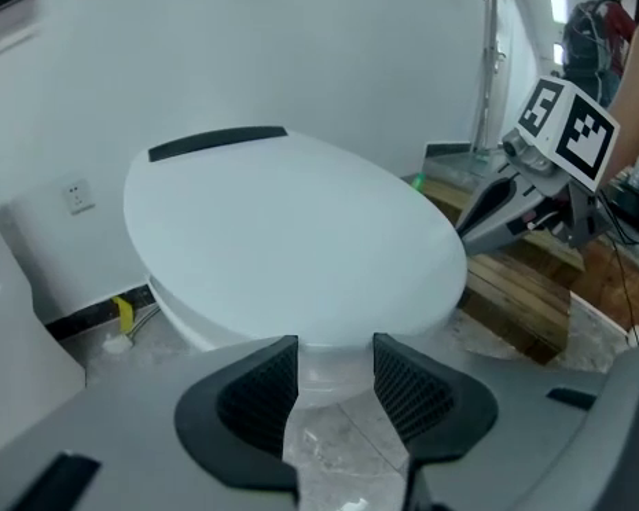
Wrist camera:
Which has more distance from the camera: the dark hinge strip @ (x=216, y=143) or the spot at pixel (x=423, y=100)? Tell me briefly. I think the spot at pixel (x=423, y=100).
Which has more distance from the camera: the spot at pixel (x=434, y=142) or the spot at pixel (x=327, y=260)? Tell me briefly. I think the spot at pixel (x=434, y=142).
Which has more distance from the camera: the spot at pixel (x=215, y=223) or the spot at pixel (x=423, y=274)? Tell me briefly. I think the spot at pixel (x=215, y=223).
Which has more distance from the camera: the spot at pixel (x=465, y=62) or the spot at pixel (x=340, y=206)? Tell me briefly. I think the spot at pixel (x=465, y=62).
Give the 3D distance separating the spot at pixel (x=423, y=274) and the dark hinge strip @ (x=216, y=143). Tell me briefly. approx 41.1 cm
What distance separates the spot at pixel (x=215, y=223) from the spot at pixel (x=327, y=260)? Tell me briefly. Straight line: 9.4 cm.
